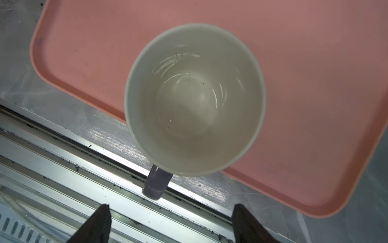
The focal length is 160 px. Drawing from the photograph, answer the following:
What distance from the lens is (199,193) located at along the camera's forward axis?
7.75 inches

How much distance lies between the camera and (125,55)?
0.173 m

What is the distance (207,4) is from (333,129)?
19.4cm

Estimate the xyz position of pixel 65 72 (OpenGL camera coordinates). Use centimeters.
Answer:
(-14.7, 5.2, -16.7)

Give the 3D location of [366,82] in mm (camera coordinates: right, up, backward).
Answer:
(190, 40, -207)

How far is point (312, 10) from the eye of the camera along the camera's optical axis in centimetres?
19.6

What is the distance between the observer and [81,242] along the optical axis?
0.204 ft

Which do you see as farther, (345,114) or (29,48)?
(345,114)

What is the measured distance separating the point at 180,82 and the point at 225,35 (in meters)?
0.082

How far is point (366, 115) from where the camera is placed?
20.9 cm

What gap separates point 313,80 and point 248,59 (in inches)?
5.56

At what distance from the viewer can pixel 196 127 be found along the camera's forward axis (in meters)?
0.181

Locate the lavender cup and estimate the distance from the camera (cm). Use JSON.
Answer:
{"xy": [195, 100], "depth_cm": 17.9}

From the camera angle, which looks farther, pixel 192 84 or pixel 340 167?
pixel 340 167

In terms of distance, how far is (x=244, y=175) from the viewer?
196 millimetres

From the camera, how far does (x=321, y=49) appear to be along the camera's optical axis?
0.199 metres

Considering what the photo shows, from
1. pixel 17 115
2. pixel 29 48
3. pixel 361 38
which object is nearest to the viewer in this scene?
pixel 29 48

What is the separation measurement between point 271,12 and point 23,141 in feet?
1.052
